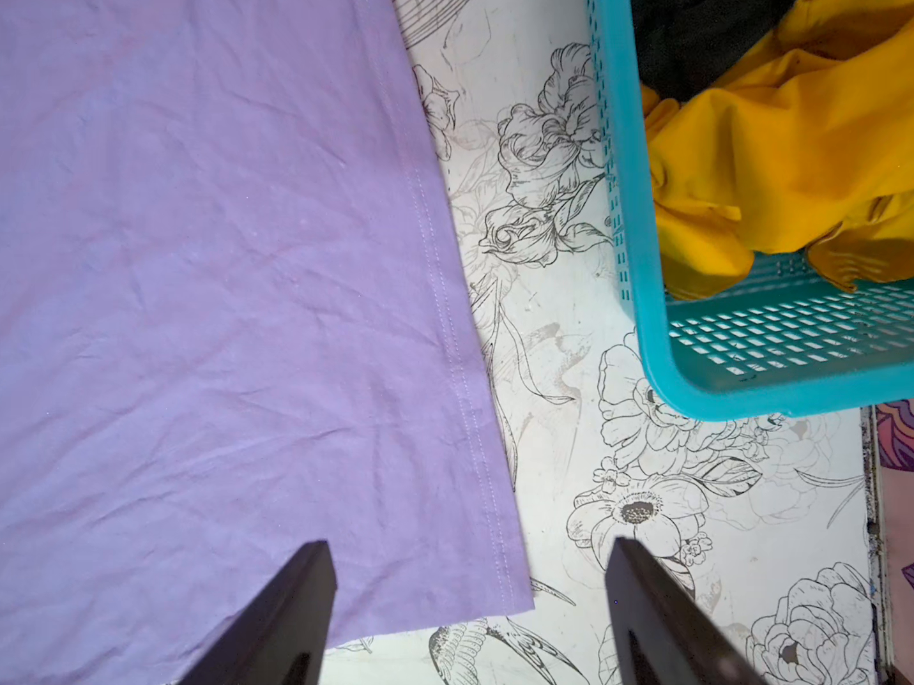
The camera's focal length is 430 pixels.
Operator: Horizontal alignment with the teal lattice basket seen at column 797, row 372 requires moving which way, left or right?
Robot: Right.
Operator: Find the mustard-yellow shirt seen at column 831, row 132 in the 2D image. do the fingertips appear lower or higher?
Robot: Lower.
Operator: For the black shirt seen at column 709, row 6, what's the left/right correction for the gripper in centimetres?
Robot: 12 centimetres right.
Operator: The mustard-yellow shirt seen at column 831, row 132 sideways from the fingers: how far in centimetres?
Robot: 16 centimetres right.
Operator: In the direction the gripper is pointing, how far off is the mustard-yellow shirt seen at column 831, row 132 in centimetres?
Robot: 15 centimetres.
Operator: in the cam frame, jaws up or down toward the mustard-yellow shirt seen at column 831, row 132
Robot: Up.
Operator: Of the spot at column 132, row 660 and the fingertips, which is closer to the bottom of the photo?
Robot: The spot at column 132, row 660.
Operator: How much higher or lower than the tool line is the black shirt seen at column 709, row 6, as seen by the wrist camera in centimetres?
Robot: 12 centimetres up.
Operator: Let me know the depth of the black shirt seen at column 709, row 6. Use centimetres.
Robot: 21 centimetres.
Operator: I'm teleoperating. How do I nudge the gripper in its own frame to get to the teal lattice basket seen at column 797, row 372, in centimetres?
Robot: 15 centimetres right, 2 centimetres down, 11 centimetres forward.
